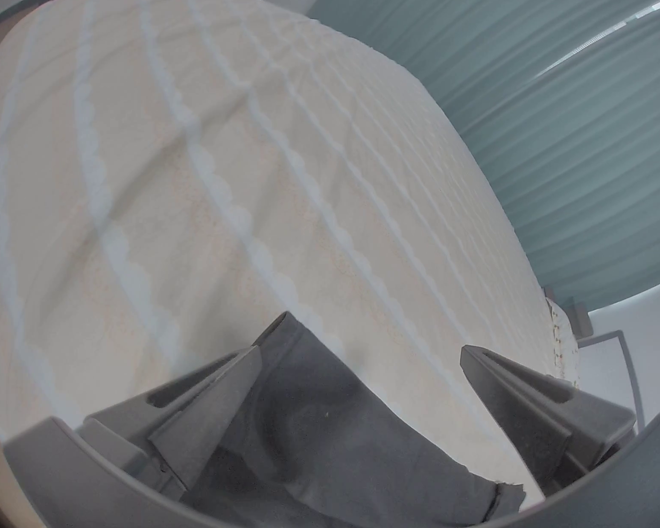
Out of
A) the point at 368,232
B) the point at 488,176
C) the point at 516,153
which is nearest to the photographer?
the point at 368,232

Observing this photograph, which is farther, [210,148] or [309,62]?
[309,62]

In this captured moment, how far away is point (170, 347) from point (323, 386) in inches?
3.51

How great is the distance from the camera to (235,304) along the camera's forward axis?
0.13m

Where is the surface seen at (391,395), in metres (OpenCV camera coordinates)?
(0.050, 0.114, 0.172)

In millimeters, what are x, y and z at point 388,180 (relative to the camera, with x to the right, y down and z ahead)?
(78, -113, 280)

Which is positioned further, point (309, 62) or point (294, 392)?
point (309, 62)

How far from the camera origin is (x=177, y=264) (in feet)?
0.38

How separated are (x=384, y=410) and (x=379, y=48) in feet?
6.29

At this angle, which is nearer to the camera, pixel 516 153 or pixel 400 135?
pixel 400 135

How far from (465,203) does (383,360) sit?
1.538 ft

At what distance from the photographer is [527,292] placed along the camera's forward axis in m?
0.65

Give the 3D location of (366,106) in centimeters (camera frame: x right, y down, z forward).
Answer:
(5.9, -27.6, 32.9)

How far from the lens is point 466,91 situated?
95.4 centimetres

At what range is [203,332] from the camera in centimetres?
11.6

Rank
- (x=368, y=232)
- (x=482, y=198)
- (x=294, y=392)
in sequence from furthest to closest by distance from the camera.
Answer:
(x=482, y=198) > (x=368, y=232) > (x=294, y=392)

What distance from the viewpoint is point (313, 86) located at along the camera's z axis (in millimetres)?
252

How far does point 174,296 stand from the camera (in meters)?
0.11

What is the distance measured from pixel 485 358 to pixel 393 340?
0.428 ft

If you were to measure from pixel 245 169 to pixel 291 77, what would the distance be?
7.10 inches

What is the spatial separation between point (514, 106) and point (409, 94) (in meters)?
0.92

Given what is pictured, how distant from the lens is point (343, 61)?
35.0cm

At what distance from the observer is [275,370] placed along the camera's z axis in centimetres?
11.8
